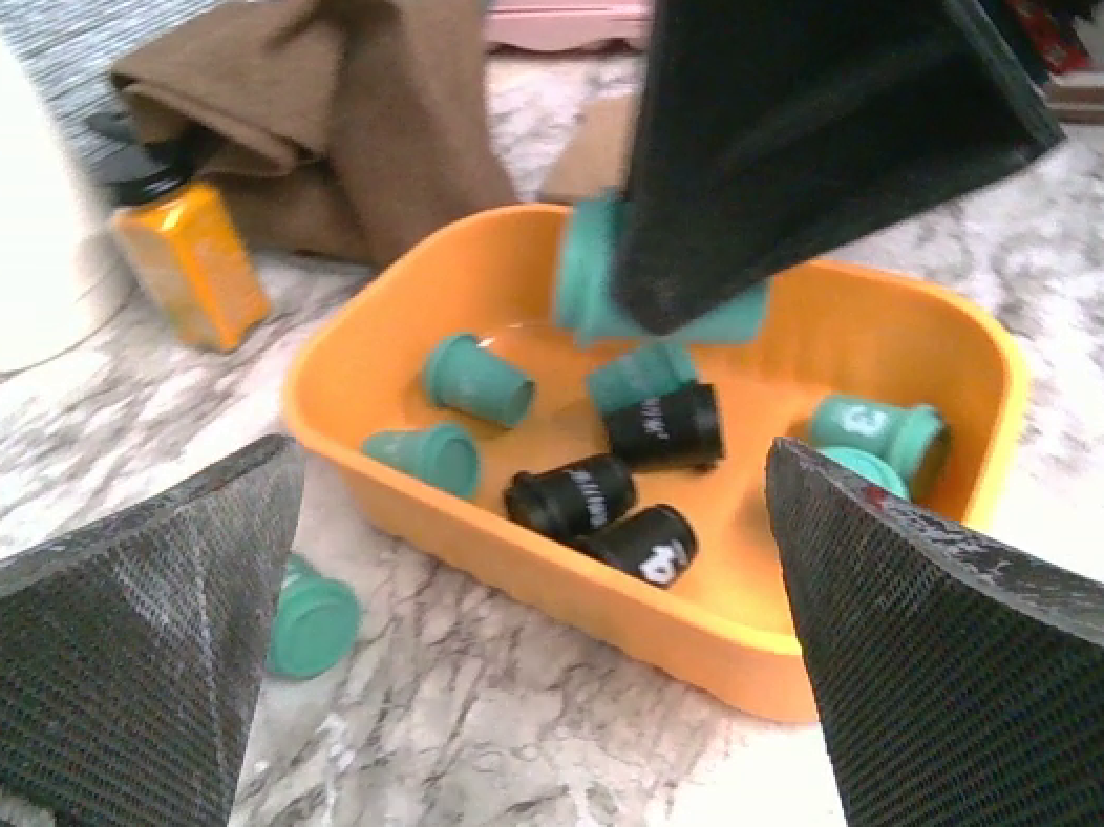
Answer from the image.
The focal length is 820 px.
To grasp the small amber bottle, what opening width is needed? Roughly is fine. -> 54 mm.
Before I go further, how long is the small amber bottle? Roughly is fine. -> 111 mm.
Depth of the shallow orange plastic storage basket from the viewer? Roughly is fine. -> 321 mm.
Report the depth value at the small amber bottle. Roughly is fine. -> 393 mm.
